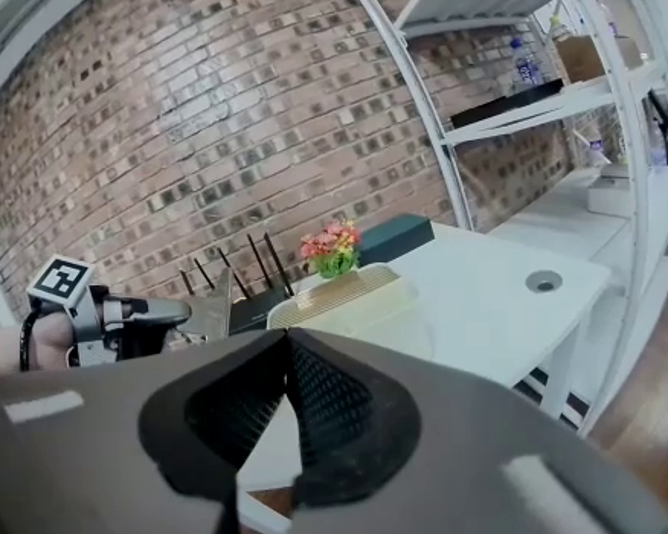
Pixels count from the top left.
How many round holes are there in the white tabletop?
There is one round hole in the tabletop.

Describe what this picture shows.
A gripper with dark textured fingers faces a white table holding flowers, a pale container and a black device with antennas, with a brick-patterned wall and white shelves behind.

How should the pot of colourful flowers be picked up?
Gently, by its base

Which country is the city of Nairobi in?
Kenya

between the container located at x=343, y=293 and the surface at x=163, y=316 which is further from camera
Tell me briefly.
The container located at x=343, y=293.

Checking: how far is the surface at x=488, y=310 from my camera right now? Answer in cm. Round it. Tell me briefly.
Approximately 37 centimetres.

does the surface at x=453, y=83 exceed 30 centimetres in distance from the camera
Write 1 for yes and 0 for no.
1

